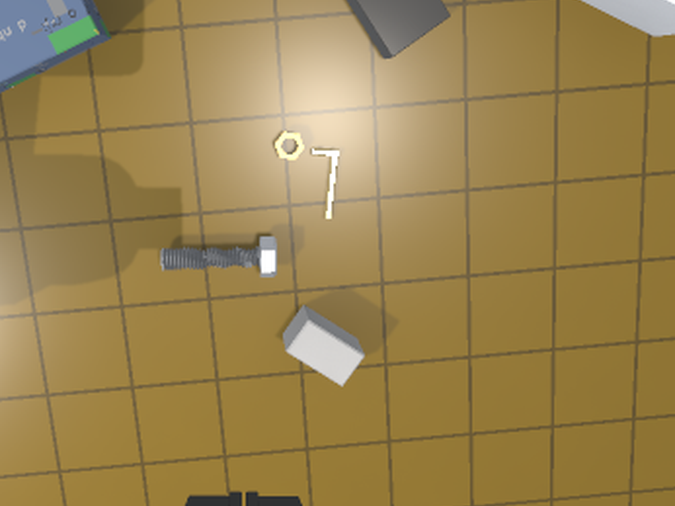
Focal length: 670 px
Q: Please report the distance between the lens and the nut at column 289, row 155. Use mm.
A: About 335 mm.
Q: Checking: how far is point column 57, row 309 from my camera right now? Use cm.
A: Depth: 34.2 cm.
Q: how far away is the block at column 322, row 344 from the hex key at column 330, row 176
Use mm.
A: My estimate is 85 mm.
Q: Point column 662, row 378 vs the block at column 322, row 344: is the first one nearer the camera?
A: no
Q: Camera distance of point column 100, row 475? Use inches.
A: 14.5 in, roughly.
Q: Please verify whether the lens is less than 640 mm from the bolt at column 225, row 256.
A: yes
